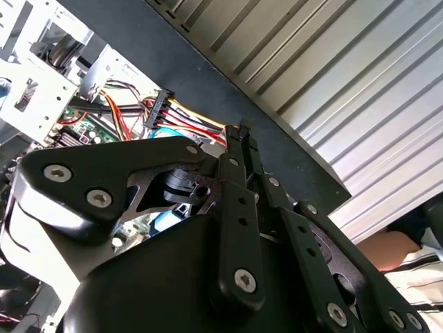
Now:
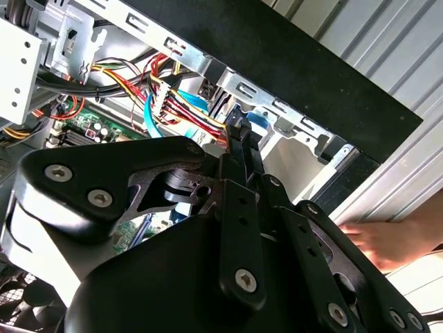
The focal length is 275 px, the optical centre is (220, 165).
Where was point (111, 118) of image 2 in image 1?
[106, 129]
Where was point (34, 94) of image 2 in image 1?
hidden
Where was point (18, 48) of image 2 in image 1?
[55, 90]
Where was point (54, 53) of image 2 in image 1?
[70, 72]
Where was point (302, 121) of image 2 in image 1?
hidden
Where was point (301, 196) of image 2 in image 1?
hidden
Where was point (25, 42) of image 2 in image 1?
[63, 86]
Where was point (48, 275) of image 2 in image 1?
on the gripper
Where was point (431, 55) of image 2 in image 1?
[380, 129]
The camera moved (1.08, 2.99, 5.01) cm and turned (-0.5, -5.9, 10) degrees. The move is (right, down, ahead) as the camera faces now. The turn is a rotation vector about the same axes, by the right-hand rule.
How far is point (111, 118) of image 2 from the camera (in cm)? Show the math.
Same point in image 1: (106, 129)
Lens distortion: small
With the camera's turn undone = (106, 129) rotated by (0.5, 5.9, -10) degrees = (133, 145)
Disparity in y = 145 - 118 = 27 px
Pixels from centre = 145 - 165 = -20 px
Depth = (focal length × move down - pixels from centre × move ahead) / disparity = (275 × 2.99 - (-20) × 5.01) / 27 = (822.25 - (-100.2)) / 27 = 922.45 / 27 = 34.2 cm
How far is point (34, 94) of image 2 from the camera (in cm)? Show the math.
Same point in image 1: hidden, so can't triangulate
Depth by eye ≈ 25.9 cm
